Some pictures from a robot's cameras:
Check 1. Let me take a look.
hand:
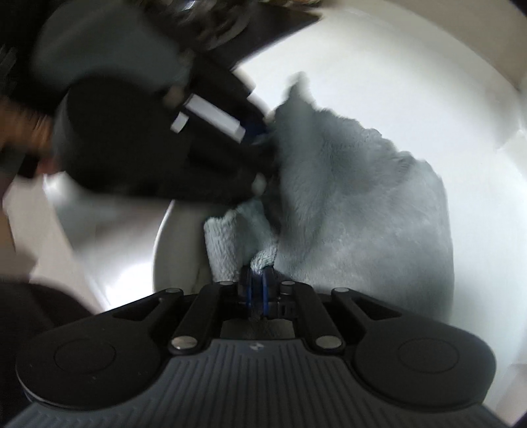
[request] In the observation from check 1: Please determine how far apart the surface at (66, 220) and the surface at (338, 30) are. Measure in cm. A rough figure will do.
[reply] 49
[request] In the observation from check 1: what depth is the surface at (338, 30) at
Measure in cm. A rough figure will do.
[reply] 31
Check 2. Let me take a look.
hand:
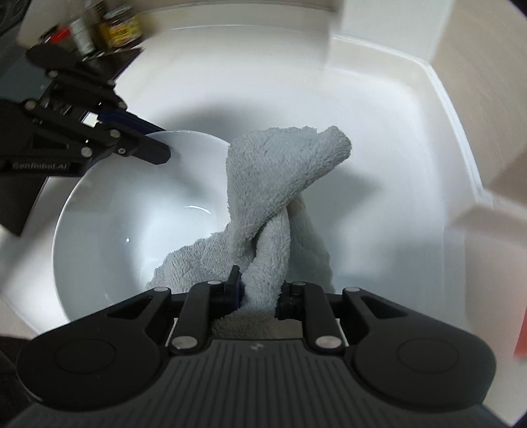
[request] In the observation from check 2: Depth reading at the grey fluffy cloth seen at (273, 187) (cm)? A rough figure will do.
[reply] 12
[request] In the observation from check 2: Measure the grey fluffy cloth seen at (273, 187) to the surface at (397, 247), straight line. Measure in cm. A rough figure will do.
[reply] 15
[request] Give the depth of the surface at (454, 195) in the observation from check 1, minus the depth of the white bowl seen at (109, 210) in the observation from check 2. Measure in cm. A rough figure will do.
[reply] 4
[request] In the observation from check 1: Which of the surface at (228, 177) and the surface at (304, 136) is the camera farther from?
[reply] surface at (304, 136)
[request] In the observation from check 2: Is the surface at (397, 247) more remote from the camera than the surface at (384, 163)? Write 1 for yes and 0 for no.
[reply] 0
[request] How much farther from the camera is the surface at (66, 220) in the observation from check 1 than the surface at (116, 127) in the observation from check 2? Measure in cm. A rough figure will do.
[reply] 9
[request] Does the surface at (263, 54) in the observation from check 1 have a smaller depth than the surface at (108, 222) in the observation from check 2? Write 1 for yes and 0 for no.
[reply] 0
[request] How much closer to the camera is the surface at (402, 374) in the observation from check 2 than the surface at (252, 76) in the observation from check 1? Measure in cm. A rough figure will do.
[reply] 24
